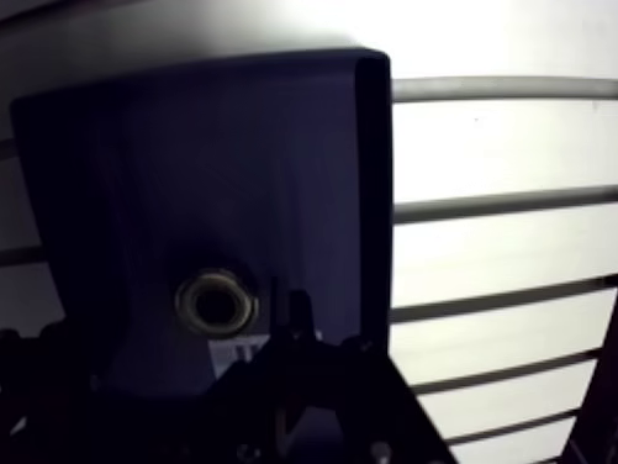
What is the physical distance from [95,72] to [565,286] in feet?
0.781

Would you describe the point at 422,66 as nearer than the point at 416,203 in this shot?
Yes

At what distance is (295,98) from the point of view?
0.533 ft

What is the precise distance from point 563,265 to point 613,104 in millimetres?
81

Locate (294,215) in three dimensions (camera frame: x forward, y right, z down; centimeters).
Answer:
(18.1, -0.6, -0.6)

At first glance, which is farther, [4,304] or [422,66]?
[4,304]

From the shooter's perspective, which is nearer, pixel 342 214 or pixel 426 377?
pixel 342 214

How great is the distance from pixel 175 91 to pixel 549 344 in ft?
0.722

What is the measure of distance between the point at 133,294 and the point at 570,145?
0.199 meters

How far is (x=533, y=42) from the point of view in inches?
6.40

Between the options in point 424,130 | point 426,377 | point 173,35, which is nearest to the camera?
point 173,35

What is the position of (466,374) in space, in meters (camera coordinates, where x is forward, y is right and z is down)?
(0.230, 0.083, 0.074)

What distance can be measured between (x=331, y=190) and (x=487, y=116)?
70 millimetres

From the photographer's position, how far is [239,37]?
0.158 m

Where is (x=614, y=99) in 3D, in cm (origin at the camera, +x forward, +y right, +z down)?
(17.5, 13.9, -6.0)

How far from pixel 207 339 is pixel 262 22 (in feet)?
0.437

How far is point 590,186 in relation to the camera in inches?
7.52

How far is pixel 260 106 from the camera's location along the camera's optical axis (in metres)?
0.163

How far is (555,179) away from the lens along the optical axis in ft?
0.615

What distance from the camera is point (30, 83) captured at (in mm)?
156

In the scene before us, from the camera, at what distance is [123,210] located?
0.576ft

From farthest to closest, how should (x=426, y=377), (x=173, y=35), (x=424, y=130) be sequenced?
1. (x=426, y=377)
2. (x=424, y=130)
3. (x=173, y=35)

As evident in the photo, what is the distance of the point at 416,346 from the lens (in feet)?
0.721
